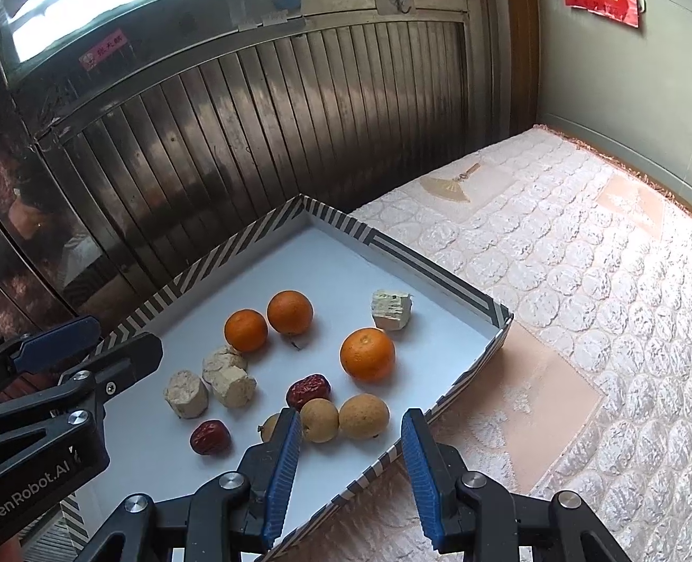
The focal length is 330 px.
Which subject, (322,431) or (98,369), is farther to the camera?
(322,431)

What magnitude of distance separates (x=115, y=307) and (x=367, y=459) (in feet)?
1.06

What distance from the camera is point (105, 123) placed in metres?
0.23

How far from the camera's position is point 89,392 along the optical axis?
0.270ft

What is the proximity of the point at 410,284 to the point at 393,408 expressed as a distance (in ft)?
0.33

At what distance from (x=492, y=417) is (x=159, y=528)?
18.3 centimetres

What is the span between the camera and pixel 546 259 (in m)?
0.26

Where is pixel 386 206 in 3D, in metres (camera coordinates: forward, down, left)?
(0.341, -0.080, -0.042)

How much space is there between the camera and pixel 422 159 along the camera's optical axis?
549 millimetres

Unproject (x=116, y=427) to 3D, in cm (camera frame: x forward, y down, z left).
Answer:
(20.6, 11.5, 19.8)

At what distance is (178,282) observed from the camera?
0.26 m

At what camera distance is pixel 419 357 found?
20.9 cm

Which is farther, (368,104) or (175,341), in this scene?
(368,104)

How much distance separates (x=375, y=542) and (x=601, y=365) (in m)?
0.20

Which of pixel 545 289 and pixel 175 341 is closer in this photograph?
pixel 545 289

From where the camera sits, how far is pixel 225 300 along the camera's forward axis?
0.919 ft

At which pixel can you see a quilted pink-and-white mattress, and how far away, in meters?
[581,289], 0.227 meters

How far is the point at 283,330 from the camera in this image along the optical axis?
22.5 cm
